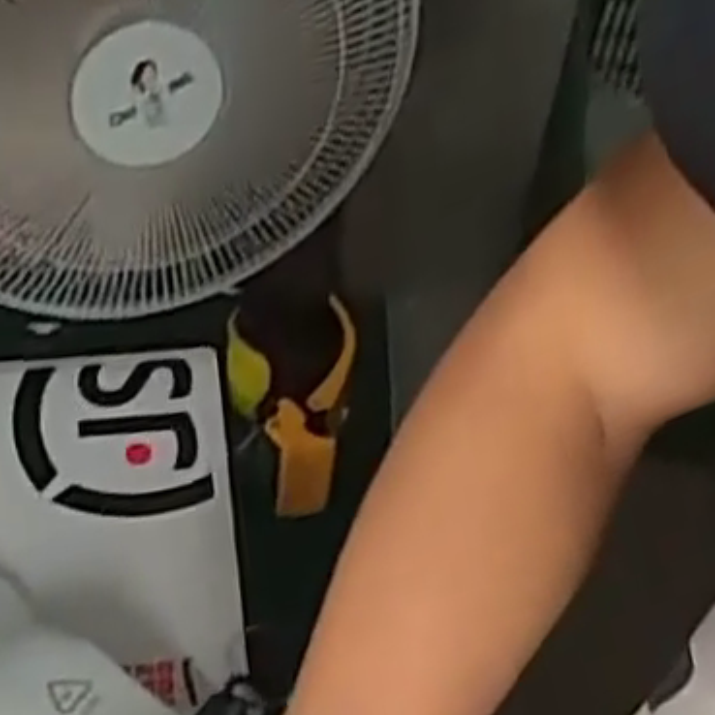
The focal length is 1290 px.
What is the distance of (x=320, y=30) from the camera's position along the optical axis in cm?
88.0

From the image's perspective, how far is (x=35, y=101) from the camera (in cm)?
81.6

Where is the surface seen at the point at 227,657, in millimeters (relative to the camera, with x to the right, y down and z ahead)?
(-83, 192, 805)

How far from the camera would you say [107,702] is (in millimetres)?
704

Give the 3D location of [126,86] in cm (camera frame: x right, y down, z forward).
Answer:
(-14.8, -17.1, 83.6)

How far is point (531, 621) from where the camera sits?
1.515ft

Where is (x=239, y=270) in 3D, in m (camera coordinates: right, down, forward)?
(-0.090, -0.065, 0.987)

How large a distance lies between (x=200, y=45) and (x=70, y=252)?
17.1cm

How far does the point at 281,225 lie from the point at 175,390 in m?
0.146

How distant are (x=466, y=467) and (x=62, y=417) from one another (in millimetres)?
546

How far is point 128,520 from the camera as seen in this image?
0.881m

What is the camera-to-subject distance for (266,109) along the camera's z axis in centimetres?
89.4

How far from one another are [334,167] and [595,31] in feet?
4.550

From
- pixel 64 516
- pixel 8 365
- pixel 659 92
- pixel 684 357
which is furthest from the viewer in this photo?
pixel 8 365

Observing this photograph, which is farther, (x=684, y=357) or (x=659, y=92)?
(x=684, y=357)

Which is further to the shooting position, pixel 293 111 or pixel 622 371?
pixel 293 111

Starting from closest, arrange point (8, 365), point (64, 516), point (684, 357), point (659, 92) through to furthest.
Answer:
1. point (659, 92)
2. point (684, 357)
3. point (64, 516)
4. point (8, 365)

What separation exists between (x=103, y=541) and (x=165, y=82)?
0.306 m

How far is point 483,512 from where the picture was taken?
452 millimetres

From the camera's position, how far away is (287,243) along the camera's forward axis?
990 mm

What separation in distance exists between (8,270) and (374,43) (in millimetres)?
295

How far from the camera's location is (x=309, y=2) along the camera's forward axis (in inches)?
34.10
